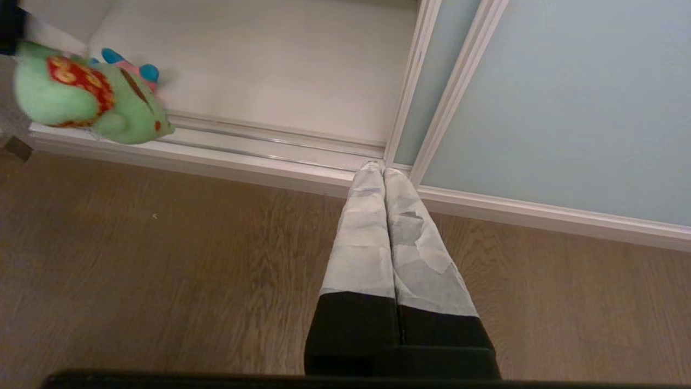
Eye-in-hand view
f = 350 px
(1) For this image, determine the depth of point x=469, y=277. A rough figure will do.
Solution: 0.78 metres
(2) What distance is point x=89, y=346 from the camera at? A rough figure will do.
Solution: 0.66 metres
(3) Length of the straight line joining point x=469, y=277 and point x=89, y=346? A rough figure will do.
Solution: 0.79 metres
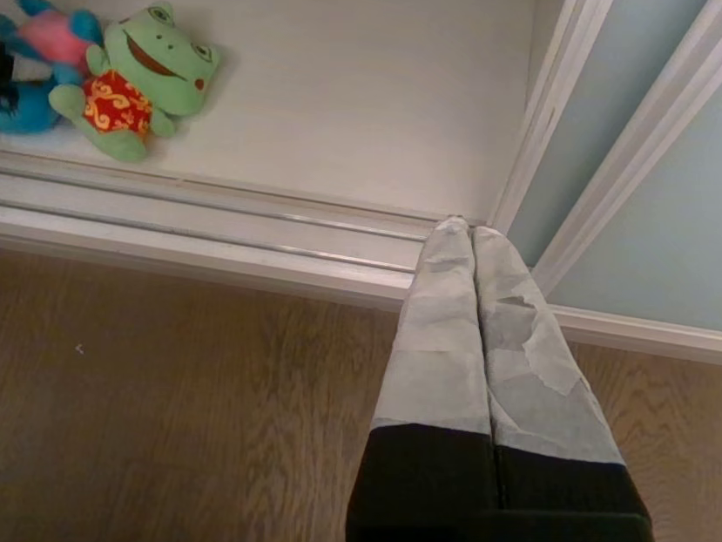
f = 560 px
(4) For this image, determine the depth of point x=592, y=12. A rough figure will do.
Solution: 0.30 metres
(5) What distance is point x=269, y=55 from the camera at? A rough figure will do.
Solution: 0.80 metres
(6) Length of the straight line joining point x=269, y=55 and point x=592, y=12? A rough figure will do.
Solution: 0.59 metres
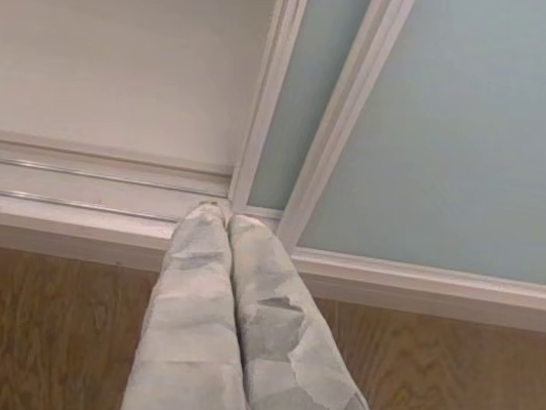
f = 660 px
(7) For this image, determine the depth of point x=89, y=294. A rough figure will do.
Solution: 0.78 metres
(8) What distance is point x=27, y=217 from the camera at? A rough figure will do.
Solution: 0.74 metres
(9) Length of the straight line joining point x=150, y=227 and point x=419, y=345? A rough figure will do.
Solution: 0.37 metres
